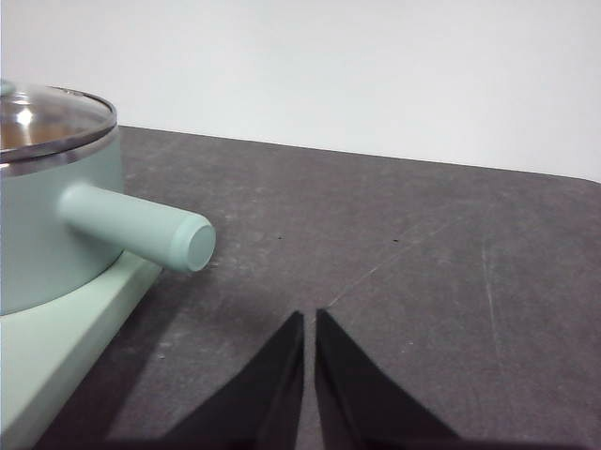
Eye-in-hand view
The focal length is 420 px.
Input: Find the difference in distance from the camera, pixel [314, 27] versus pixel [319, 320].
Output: About 53.2 cm further away.
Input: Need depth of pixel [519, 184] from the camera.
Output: That's 66.6 cm.
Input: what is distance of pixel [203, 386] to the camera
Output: Roughly 27.3 cm.
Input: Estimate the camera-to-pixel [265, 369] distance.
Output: I'd say 8.7 cm.
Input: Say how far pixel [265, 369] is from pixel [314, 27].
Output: approx 64.6 cm
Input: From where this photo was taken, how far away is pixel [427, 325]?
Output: Pixel [427, 325] sits about 34.5 cm away.
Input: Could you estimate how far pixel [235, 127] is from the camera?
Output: Estimated at 72.7 cm.
